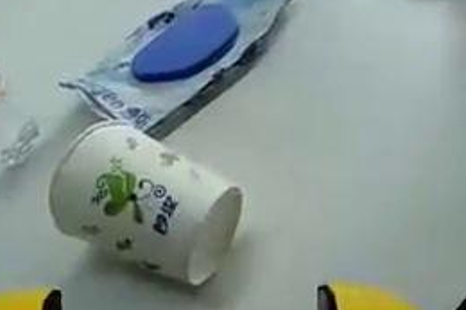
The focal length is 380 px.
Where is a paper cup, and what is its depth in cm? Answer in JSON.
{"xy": [126, 194], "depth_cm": 17.0}
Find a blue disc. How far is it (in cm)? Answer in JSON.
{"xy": [205, 33], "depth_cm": 32.3}
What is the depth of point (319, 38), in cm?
29.3
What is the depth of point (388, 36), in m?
0.271
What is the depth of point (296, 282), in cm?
17.3
